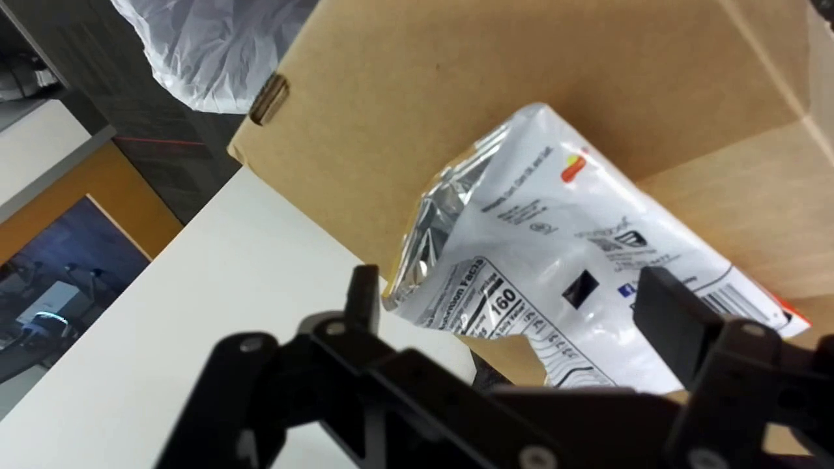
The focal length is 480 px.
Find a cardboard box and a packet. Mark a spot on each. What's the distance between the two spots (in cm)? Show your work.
Cardboard box: pixel (685, 80), depth ~ 13.5 cm
Packet: pixel (537, 235), depth ~ 17.6 cm
Difference in the image plane ~ 5.4 cm
Depth difference = 17.6 - 13.5 = 4.1 cm
Distance = sqrt(difference in the image plane**2 + depth difference**2) = sqrt(5.4**2 + 4.1**2) = 6.8 cm
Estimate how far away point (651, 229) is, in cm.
15.9
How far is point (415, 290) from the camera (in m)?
0.199
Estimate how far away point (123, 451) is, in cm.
58.1
